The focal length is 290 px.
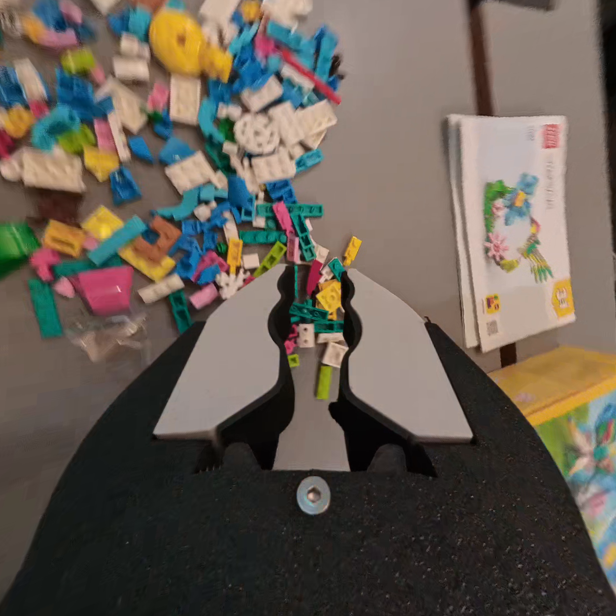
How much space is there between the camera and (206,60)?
0.165 meters

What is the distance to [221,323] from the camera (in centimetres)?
9.3

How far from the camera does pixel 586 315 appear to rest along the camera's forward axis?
0.989 feet

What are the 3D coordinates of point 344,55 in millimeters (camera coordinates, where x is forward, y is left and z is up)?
(202, -27, 184)

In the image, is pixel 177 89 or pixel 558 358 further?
pixel 558 358

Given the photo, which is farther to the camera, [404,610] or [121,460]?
[121,460]

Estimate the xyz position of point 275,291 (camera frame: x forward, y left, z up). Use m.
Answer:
(0.107, 0.011, 0.006)

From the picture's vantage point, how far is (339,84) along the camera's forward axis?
0.663ft

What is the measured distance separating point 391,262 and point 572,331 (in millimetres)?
229

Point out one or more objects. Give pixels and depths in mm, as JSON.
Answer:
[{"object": "instruction booklet", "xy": [515, 228], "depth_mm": 257}, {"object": "box", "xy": [591, 454], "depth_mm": 222}, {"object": "table", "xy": [394, 58], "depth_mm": 214}]

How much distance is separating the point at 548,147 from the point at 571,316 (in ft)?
0.543

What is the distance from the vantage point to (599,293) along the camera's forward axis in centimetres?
30.6

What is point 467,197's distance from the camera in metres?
0.235

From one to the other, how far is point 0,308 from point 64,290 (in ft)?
0.102

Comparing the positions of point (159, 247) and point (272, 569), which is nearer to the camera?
point (272, 569)

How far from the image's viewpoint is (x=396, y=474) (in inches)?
2.11

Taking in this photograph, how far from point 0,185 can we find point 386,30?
27.1cm

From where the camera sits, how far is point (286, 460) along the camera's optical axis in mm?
215
